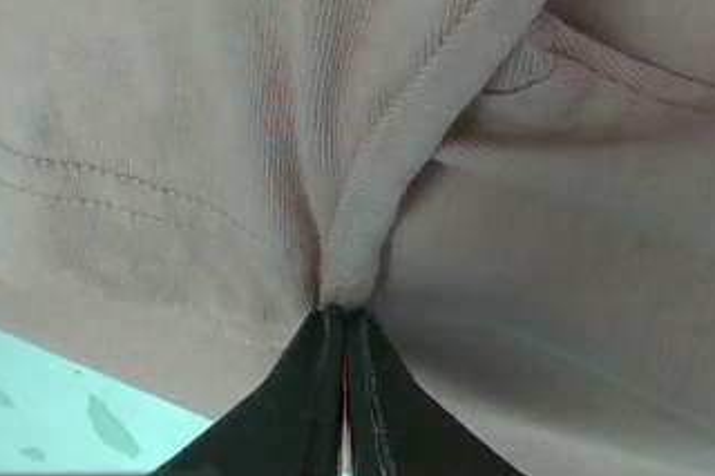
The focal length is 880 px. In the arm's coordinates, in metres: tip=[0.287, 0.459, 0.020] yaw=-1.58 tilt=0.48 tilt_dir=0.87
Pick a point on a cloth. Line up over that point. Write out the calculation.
Cloth: at (582, 23)
Spot straight below the gripper: (344, 332)
Gap right in the picture ≈ 0.032 m
Gap up in the picture ≈ 0.058 m
Picture right, in the arm's axes = (cos(yaw), sin(yaw)) = (cos(-1.58), sin(-1.58)) = (-0.009, -1.000)
Picture up, in the arm's axes = (-sin(yaw), cos(yaw)) = (1.000, -0.009)
Move = gap right × picture right + gap up × picture up = 0.032 × (-0.009, -1.000) + 0.058 × (1.000, -0.009) = (0.058, -0.033) m
Target = tip + move = (0.287, 0.459) + (0.058, -0.033) = (0.345, 0.426) m
Length of the move = √(0.058² + (-0.033)²) = 0.067 m
Lined up before moving (within 0.02 m)? 0.067 ≥ 0.02, so no
